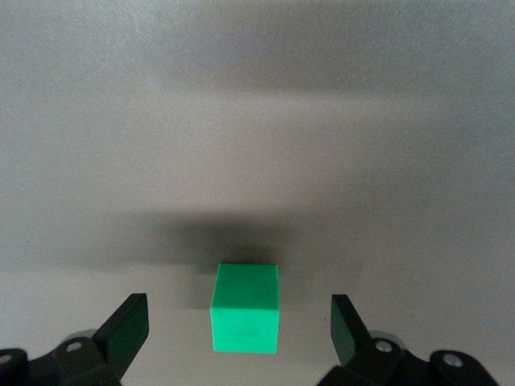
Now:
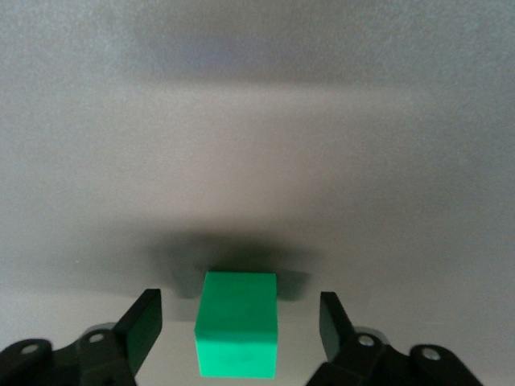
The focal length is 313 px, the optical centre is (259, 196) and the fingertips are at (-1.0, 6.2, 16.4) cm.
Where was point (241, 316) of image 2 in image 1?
[248, 295]
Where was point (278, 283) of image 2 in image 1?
[279, 269]
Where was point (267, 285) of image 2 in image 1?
[270, 274]
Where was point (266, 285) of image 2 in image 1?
[270, 274]
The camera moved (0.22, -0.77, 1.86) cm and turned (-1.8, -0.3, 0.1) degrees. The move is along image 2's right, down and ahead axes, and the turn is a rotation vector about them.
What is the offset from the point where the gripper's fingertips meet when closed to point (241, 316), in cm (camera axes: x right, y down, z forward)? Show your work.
Match in image 1: (248, 295)
Lens distortion: small
Corrected for the turn = (248, 295) rotated by (1.8, 0.3, -0.1) degrees = (250, 284)
Shift in y = 284 − 316 = -32 px
Pixels from centre = 284 − 196 = 88 px
Depth = (focal length × move down − pixels from centre × move ahead) / shift = (313 × (-0.77) − 88 × 1.86) / (-32) = (-241.01 − 163.68) / (-32) = -404.69 / (-32) = 12.6 cm
Right of the camera = (x − centre x) × depth / focal length = (241 − 259) × 12.6 / 313 = -0.7 cm
Down from the camera = (y − centre y) × depth / focal length = (316 − 196) × 12.6 / 313 = 4.8 cm
From the fingertips = (right, down, depth) − fingertips = (-0.7, 4.8, 12.6) − (-1.0, 6.2, 16.4) = (0.3, -1.4, -3.8) cm
Would closing now pinch that exact spot? maybe
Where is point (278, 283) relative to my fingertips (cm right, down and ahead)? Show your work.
Match in image 1: (279, 269)
Lens distortion: small
Corrected for the turn = (279, 269) rotated by (1.8, 0.3, -0.1) degrees = (281, 259)
Shift in y = 259 − 283 = -24 px
Pixels from centre = 259 − 196 = 63 px
Depth = (focal length × move down − pixels from centre × move ahead) / shift = (313 × (-0.77) − 63 × 1.86) / (-24) = (-241.01 − 117.18) / (-24) = -358.19 / (-24) = 14.9 cm
Right of the camera = (x − centre x) × depth / focal length = (278 − 259) × 14.9 / 313 = 0.9 cm
Down from the camera = (y − centre y) × depth / focal length = (283 − 196) × 14.9 / 313 = 4.1 cm
From the fingertips = (right, down, depth) − fingertips = (0.9, 4.1, 14.9) − (-1.0, 6.2, 16.4) = (1.9, -2.1, -1.5) cm
Would closing now pinch that exact spot? no
